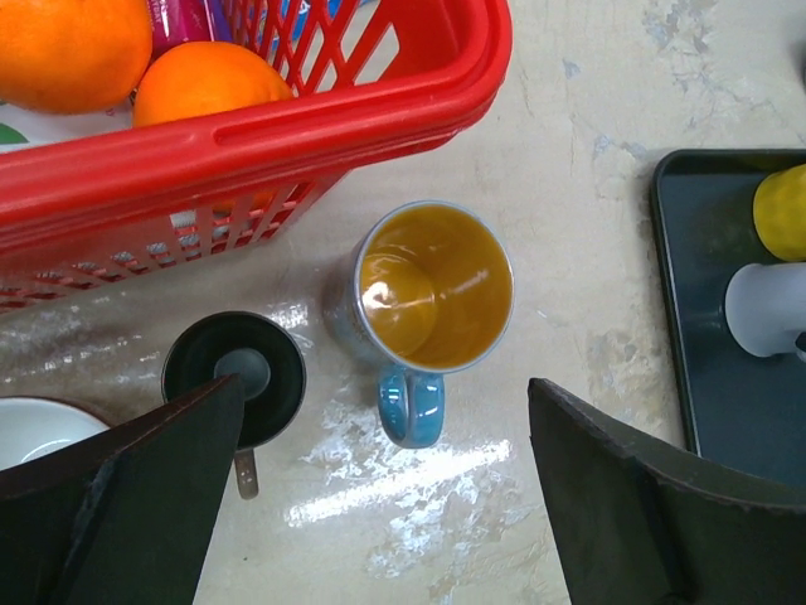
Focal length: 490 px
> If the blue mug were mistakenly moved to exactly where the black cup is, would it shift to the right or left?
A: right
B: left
B
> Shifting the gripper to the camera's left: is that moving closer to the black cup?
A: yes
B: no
A
